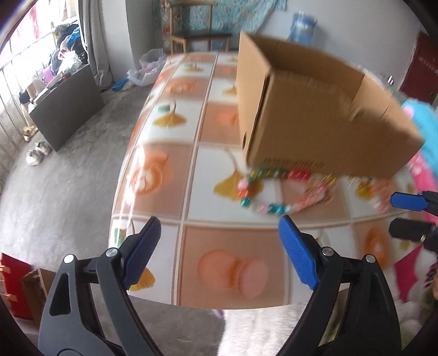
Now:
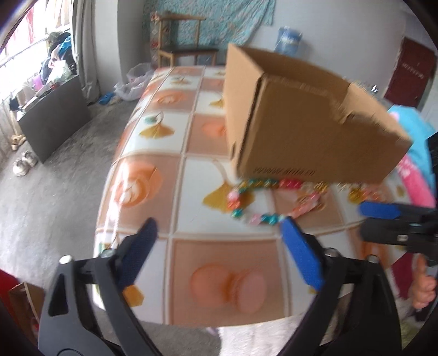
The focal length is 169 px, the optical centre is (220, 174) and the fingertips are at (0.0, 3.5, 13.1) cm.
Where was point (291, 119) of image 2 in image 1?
[301, 112]
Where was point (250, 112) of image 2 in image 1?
[259, 106]
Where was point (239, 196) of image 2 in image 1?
[248, 186]
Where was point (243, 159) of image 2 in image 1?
[252, 150]
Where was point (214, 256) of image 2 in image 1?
[222, 242]
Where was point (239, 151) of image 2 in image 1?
[249, 143]
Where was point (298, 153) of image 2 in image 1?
[308, 145]
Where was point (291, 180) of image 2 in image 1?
[300, 172]
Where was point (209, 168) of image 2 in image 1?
[220, 157]
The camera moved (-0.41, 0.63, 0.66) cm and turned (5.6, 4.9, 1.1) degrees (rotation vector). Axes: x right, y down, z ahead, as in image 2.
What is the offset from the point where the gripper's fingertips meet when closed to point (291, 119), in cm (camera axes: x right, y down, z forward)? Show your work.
Match in image 1: (301, 112)
Lens distortion: too large to triangulate
Estimated depth ≈ 11.8 cm
Right of the camera ≈ 5.5 cm
Down from the camera ≈ -4.3 cm
Offset = (right, down, depth) - fingertips = (5.5, -4.3, 11.8) - (0.0, 3.5, 13.1) = (5.5, -7.8, -1.3) cm
Between the fingers? no
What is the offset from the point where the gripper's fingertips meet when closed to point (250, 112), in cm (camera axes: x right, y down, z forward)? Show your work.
Match in image 1: (259, 106)
Lens distortion: too large to triangulate
Estimated depth ≈ 11.8 cm
Right of the camera ≈ 2.3 cm
Down from the camera ≈ -4.6 cm
Offset = (right, down, depth) - fingertips = (2.3, -4.6, 11.8) - (0.0, 3.5, 13.1) = (2.3, -8.1, -1.3) cm
Between the fingers? no
